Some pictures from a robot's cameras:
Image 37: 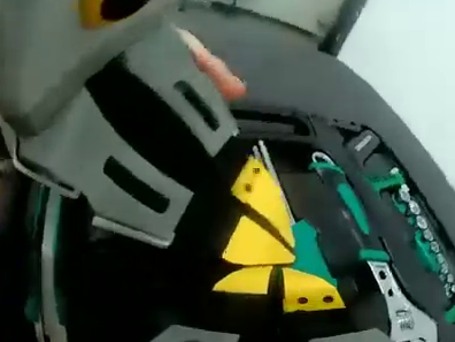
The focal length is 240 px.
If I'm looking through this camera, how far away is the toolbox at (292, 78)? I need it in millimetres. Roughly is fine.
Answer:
Around 352 millimetres.
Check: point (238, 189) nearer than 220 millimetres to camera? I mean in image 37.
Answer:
Yes.
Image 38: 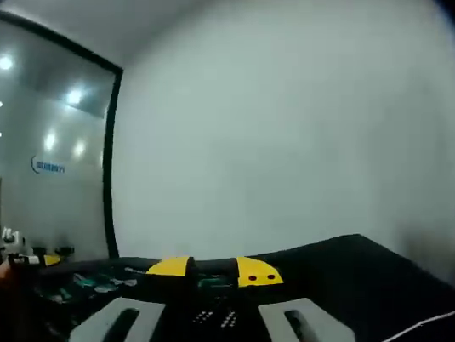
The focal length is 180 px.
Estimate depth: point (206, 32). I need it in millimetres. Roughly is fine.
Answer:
Around 894 millimetres.
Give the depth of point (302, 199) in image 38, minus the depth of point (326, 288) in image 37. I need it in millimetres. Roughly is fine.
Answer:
476 millimetres.
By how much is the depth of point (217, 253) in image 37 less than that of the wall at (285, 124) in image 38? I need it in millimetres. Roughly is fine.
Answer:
523 millimetres.
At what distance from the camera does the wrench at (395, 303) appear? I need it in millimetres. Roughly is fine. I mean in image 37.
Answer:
Around 109 millimetres.
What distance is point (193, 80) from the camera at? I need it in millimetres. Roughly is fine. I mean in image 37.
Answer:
Around 100 millimetres.
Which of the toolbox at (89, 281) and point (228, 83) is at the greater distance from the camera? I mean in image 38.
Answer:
Point (228, 83).
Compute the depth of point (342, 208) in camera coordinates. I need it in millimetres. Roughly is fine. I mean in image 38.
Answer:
Around 494 millimetres.
